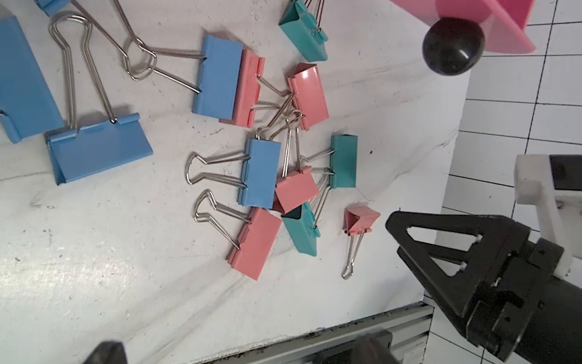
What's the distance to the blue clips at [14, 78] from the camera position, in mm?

I'd say 147 millimetres.

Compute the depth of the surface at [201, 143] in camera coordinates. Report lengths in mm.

Depth: 259 millimetres.

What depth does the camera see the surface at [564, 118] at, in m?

About 0.720 metres.

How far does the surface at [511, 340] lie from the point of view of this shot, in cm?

It's 25.6 centimetres away.

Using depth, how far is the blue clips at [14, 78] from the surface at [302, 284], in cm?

32.5 centimetres

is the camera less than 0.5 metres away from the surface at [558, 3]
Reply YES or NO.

NO

